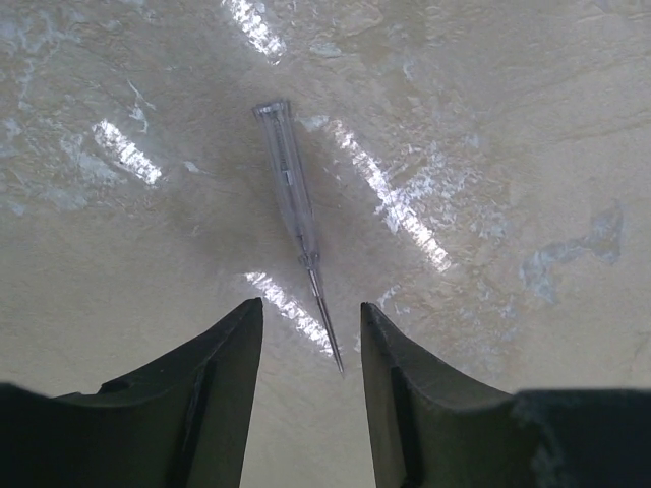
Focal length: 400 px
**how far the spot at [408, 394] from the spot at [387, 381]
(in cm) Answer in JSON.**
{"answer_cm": 1.2}

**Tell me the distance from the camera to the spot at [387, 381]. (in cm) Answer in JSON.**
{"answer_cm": 8.2}

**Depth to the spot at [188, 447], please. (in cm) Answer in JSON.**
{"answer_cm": 6.9}

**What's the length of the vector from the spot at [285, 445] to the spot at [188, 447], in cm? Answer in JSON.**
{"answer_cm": 16.3}

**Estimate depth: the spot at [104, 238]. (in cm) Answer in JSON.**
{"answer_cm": 16.5}

